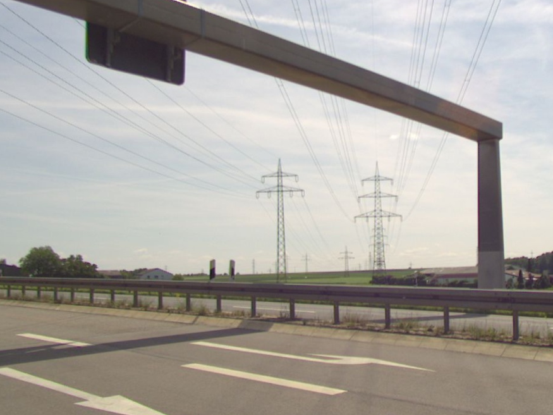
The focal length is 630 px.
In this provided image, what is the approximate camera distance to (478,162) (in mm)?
21974

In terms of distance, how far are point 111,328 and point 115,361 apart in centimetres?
543

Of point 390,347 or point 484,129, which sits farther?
point 484,129

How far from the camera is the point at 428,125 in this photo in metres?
20.2

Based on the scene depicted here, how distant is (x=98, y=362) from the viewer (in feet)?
31.4

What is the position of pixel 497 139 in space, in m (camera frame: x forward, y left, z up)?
(21.62, -7.82, 2.36)

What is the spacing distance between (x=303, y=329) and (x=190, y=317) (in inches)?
155

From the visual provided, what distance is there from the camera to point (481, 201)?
2175cm

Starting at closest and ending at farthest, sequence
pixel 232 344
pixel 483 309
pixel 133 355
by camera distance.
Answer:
pixel 483 309 → pixel 133 355 → pixel 232 344

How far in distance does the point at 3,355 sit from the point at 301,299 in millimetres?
5307

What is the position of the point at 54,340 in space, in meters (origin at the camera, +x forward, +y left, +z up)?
(12.60, 4.19, -2.49)

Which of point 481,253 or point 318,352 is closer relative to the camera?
point 318,352

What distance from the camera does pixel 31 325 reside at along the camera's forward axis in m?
15.9

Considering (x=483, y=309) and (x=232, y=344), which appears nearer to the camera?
(x=483, y=309)

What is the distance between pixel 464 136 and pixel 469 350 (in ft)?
44.6

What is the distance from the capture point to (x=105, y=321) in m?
16.4

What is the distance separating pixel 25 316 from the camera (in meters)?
18.8

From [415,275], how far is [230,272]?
28.8 feet

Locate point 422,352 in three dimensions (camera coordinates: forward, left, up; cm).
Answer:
(923, -221, -213)

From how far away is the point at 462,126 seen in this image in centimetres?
2028

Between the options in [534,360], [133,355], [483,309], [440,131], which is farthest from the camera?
[440,131]

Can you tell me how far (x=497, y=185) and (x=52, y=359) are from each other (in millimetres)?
16209

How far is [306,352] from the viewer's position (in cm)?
975
